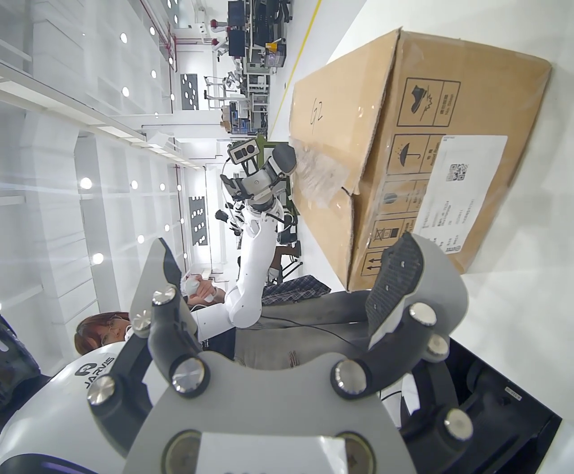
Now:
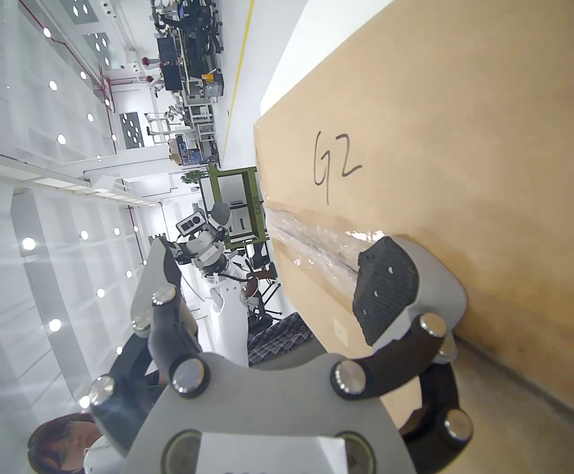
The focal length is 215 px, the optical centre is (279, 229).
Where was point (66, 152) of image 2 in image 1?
[128, 104]
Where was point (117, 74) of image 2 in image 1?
[184, 33]
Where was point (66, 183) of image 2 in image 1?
[125, 134]
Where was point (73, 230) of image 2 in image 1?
[125, 178]
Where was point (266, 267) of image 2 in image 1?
[292, 245]
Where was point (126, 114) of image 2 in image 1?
[187, 75]
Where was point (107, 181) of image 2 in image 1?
[161, 138]
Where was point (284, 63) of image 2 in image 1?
[341, 48]
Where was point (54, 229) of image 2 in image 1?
[110, 173]
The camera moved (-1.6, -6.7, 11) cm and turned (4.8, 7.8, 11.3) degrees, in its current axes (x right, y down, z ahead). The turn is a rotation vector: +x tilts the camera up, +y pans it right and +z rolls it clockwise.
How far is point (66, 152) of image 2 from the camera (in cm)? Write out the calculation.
In image 1: (128, 104)
Lens distortion: too large to triangulate
Estimated depth ≈ 432.8 cm
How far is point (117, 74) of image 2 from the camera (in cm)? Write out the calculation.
In image 1: (184, 33)
Lens distortion: too large to triangulate
Estimated depth ≈ 519.6 cm
